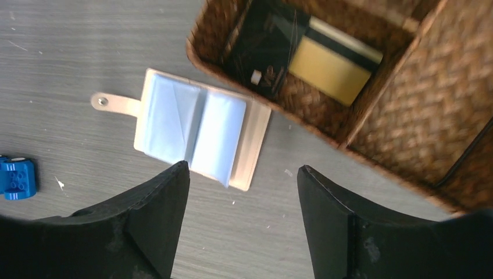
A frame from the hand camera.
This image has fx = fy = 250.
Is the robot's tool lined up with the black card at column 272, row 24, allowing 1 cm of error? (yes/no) no
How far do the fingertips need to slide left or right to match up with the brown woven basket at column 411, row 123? right by 16.1 cm
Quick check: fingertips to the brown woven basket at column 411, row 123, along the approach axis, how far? roughly 8.4 cm
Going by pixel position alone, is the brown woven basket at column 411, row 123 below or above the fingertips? above
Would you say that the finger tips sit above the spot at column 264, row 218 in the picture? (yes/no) yes
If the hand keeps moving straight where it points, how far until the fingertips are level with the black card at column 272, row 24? roughly 16.6 cm
